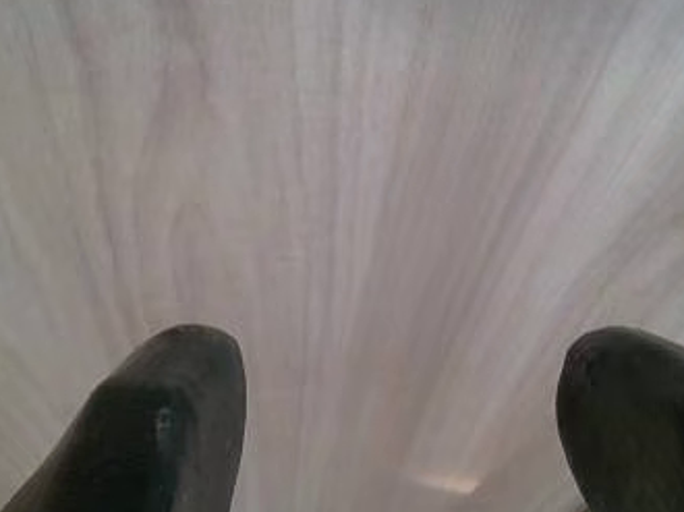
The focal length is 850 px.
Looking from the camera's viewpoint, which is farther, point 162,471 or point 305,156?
point 305,156

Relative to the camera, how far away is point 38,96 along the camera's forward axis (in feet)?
0.683

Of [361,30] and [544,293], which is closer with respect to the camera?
[361,30]

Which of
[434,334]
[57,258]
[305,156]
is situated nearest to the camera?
[305,156]

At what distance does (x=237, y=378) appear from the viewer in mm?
102

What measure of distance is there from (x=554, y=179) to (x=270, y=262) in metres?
0.093

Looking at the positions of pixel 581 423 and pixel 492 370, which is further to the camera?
pixel 492 370

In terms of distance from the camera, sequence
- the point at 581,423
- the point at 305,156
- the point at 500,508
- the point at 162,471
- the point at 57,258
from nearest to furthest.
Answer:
the point at 162,471
the point at 581,423
the point at 305,156
the point at 57,258
the point at 500,508

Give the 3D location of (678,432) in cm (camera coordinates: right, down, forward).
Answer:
(2.9, 1.5, 7.2)

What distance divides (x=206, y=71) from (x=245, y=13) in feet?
0.066

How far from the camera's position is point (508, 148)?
0.746 feet

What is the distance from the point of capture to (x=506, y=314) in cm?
30.2

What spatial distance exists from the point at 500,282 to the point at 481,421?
4.86 inches

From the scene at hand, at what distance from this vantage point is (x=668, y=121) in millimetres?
219

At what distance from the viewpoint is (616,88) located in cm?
20.9

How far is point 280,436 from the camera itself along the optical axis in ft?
1.309

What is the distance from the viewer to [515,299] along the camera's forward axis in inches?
11.57

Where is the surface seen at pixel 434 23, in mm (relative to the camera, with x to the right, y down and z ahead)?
(21, -52, 192)

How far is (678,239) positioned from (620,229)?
2.1 cm

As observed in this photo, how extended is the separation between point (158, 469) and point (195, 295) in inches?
8.89

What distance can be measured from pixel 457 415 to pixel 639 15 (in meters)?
0.228

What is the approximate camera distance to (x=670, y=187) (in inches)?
9.53

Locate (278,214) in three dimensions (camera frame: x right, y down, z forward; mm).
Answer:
(-19, -12, 250)
